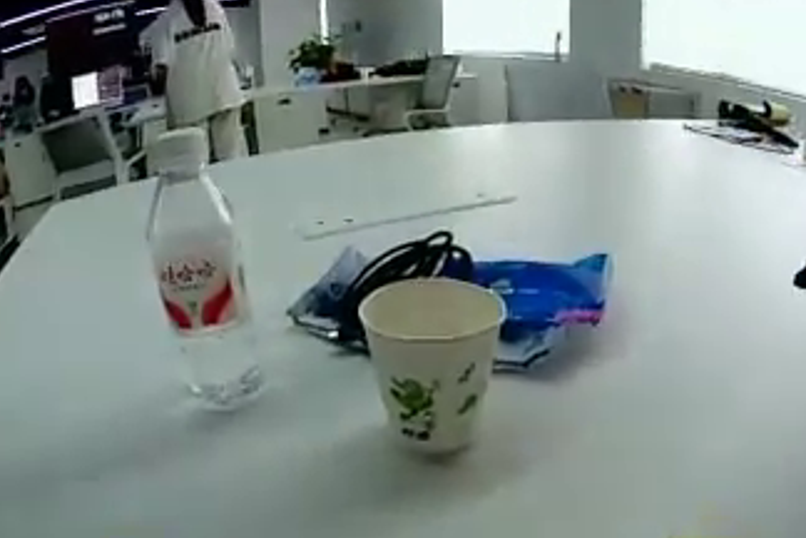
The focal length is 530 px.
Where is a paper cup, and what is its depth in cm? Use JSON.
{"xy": [436, 312], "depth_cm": 29.6}
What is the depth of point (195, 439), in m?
0.30
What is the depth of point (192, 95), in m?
2.35
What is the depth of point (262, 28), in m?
5.03
